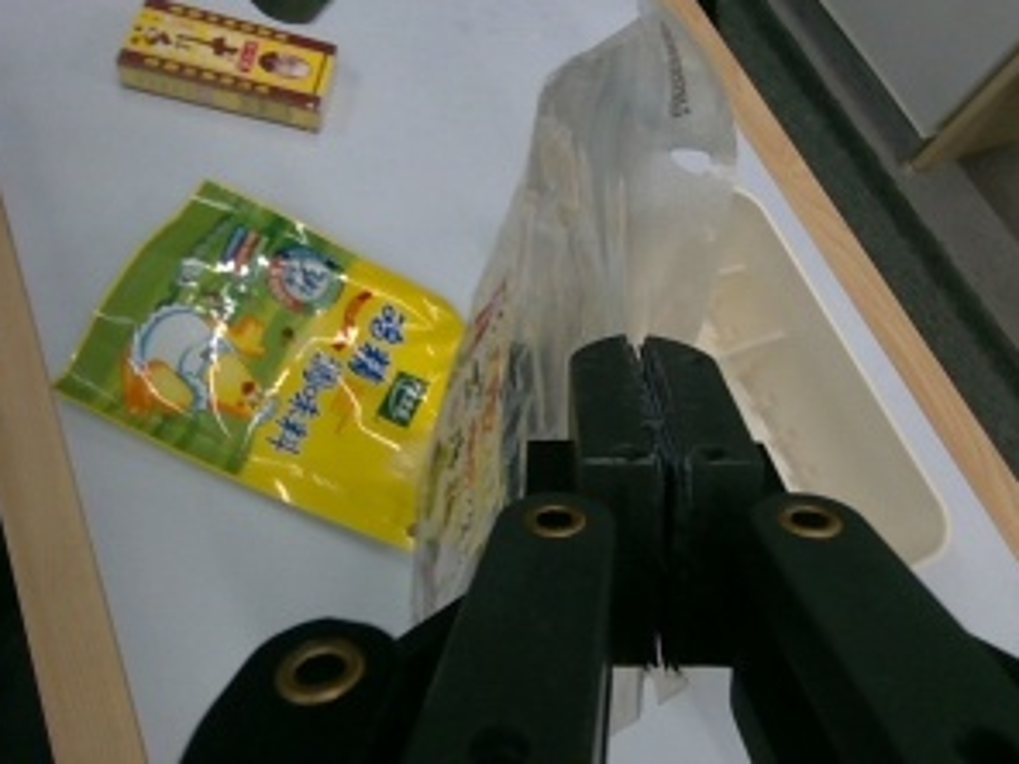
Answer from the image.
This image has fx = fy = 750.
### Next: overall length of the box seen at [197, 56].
The length of the box seen at [197, 56] is about 0.119 m.

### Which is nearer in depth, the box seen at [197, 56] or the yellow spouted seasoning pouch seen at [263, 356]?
In the comparison between the box seen at [197, 56] and the yellow spouted seasoning pouch seen at [263, 356], the closer to the camera is the yellow spouted seasoning pouch.

